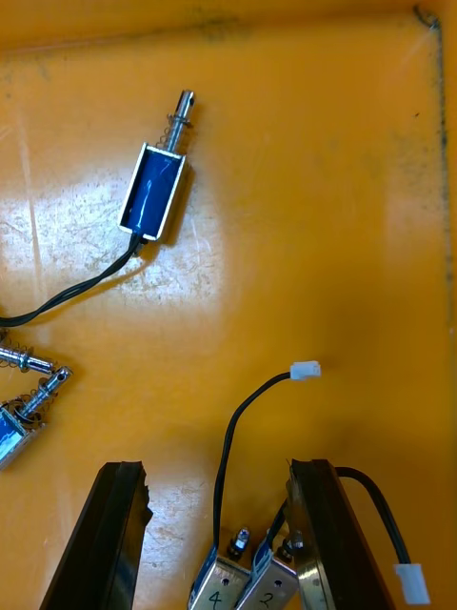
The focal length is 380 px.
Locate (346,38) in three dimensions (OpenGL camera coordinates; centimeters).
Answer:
(4.5, 9.2, -13.2)

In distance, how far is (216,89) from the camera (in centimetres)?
13.4

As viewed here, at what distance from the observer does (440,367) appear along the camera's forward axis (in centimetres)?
13.6

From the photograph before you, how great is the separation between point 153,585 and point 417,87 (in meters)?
0.212

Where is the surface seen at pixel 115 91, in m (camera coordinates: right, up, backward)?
(-0.038, 0.074, -0.136)

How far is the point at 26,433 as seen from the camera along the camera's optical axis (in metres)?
0.129

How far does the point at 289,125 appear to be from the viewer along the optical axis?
134 millimetres

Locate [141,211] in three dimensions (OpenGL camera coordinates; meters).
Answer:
(-0.026, 0.028, -0.125)

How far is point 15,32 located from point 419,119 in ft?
0.484

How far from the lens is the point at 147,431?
0.142 m

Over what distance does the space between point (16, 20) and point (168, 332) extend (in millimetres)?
122

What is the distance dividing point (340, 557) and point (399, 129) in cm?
13.3

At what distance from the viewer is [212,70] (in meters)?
0.134

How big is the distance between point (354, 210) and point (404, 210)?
18 mm

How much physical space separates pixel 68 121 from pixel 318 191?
9.5cm

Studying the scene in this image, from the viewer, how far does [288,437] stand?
0.458ft

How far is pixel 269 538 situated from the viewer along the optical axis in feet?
0.445

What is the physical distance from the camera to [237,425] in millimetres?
140
